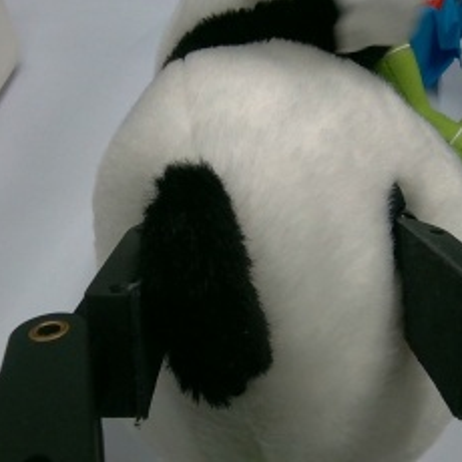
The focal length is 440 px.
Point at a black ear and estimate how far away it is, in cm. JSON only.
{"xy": [205, 316], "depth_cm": 7.6}
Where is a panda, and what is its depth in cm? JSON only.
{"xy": [270, 143], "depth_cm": 8.1}
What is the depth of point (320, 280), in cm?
8.1
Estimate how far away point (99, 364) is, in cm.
6.8
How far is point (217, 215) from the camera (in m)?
0.08
